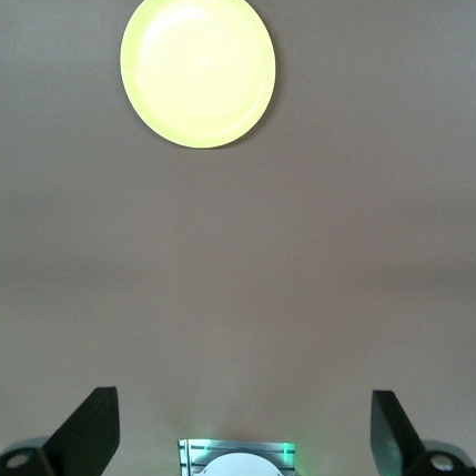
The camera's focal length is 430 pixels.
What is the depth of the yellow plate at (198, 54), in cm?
51.4
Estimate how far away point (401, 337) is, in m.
0.635
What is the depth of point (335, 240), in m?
0.588
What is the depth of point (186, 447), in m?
0.717
